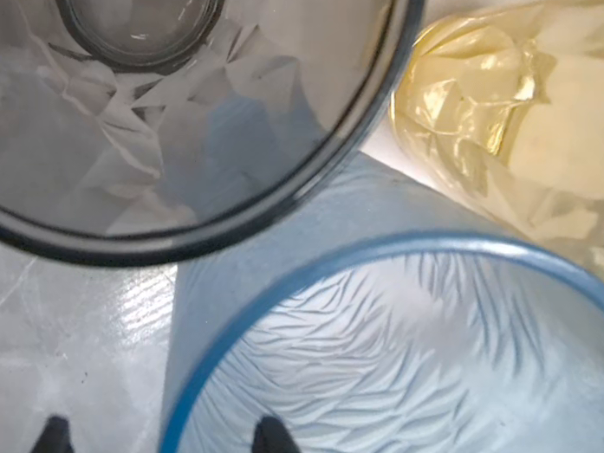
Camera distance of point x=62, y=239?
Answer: 3.1 inches
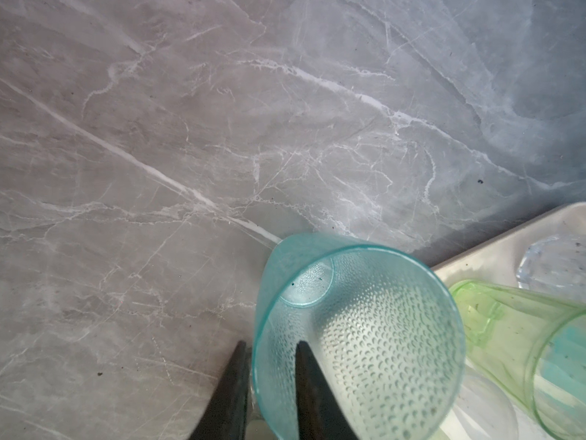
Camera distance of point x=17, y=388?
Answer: 6.9 inches
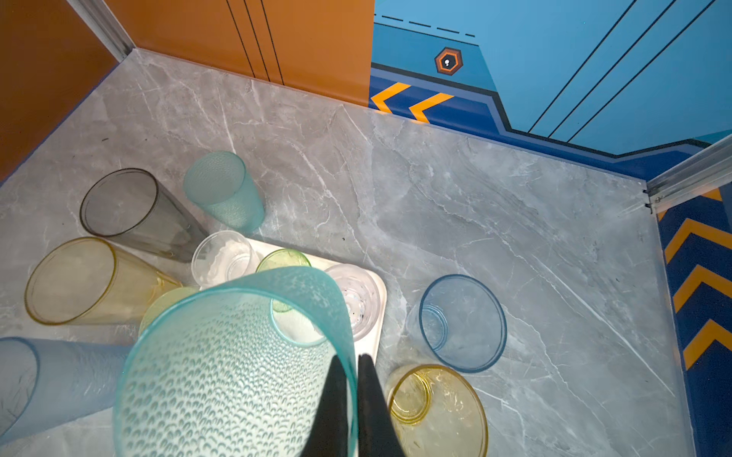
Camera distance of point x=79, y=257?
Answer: 10.6 inches
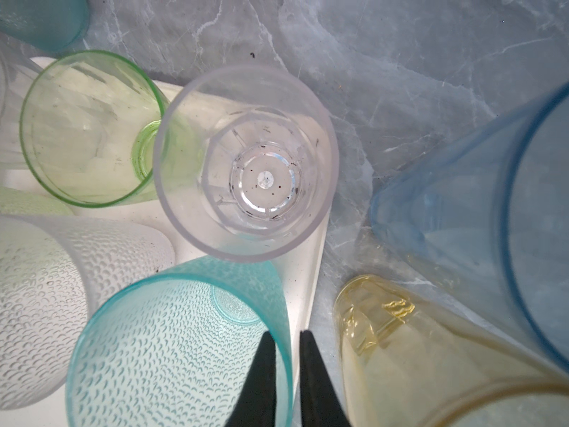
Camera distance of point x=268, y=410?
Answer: 2.5 inches
